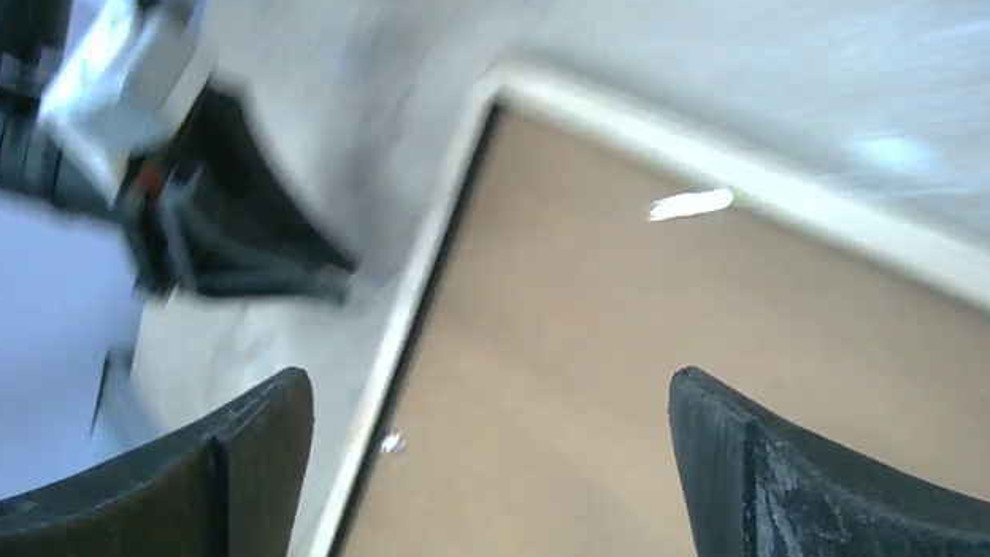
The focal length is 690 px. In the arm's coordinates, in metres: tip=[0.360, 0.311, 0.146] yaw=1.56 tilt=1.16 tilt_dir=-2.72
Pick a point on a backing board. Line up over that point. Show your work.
Backing board: at (638, 443)
Spot straight below the gripper: (744, 377)
Gap right in the picture ≈ -0.042 m
Gap up in the picture ≈ -0.025 m
Picture right, in the arm's axes = (cos(yaw), sin(yaw)) = (cos(1.56), sin(1.56)) = (0.011, 1.000)
Picture up, in the arm's axes = (-sin(yaw), cos(yaw)) = (-1.000, 0.011)
Move = gap right * picture right + gap up * picture up = -0.042 * (0.011, 1.000) + (-0.025) * (-1.000, 0.011) = (0.025, -0.042) m
Target = tip + move = (0.360, 0.311) + (0.025, -0.042) = (0.385, 0.269) m
Length of the move = sqrt(0.025^2 + (-0.042)^2) = 0.049 m
Already lined up (within 0.02 m)? 0.049 >= 0.02, so no
